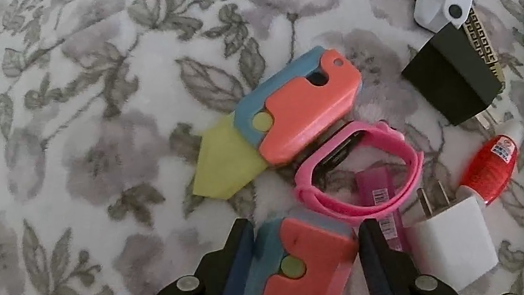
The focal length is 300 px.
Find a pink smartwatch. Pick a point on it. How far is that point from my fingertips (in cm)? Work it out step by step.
Where the fingertips would meet: at (302, 228), depth ≈ 13.1 cm
Pink smartwatch: at (376, 134), depth ≈ 15.9 cm
Forward = object depth − fingertip depth = 15.9 − 13.1 = 2.8 cm
Right of the fingertips ≈ 4.0 cm
Down from the fingertips ≈ -4.3 cm
Straight-line distance = √(forward² + right² + down²) = √(2.8² + 4.0² + (-4.3)²) = 6.5 cm
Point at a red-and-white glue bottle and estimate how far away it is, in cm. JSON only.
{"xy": [488, 174], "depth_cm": 15.1}
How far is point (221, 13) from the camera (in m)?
0.19
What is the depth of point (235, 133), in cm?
15.1
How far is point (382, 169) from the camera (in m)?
0.16
